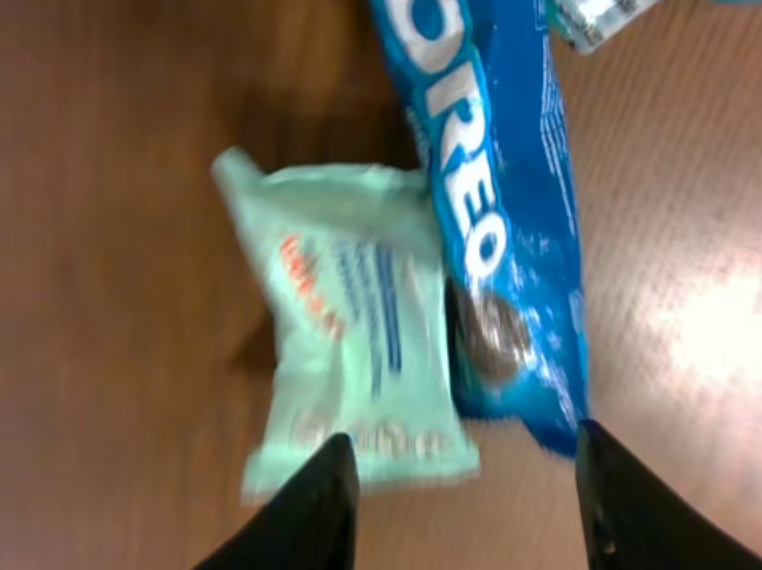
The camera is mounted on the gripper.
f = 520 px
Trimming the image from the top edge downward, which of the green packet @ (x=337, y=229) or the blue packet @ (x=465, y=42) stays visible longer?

The green packet

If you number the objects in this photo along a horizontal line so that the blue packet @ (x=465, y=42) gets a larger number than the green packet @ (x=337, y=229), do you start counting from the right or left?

Left

